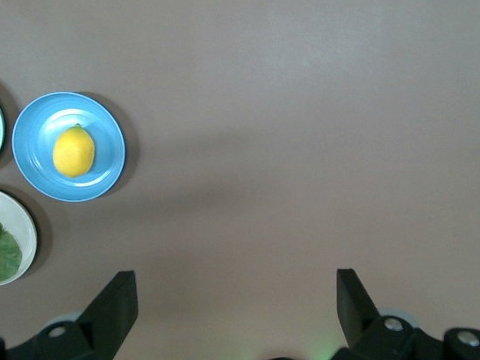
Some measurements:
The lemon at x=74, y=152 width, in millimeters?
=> Just about 76 mm.
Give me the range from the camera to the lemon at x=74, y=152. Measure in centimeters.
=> 56 cm, roughly.
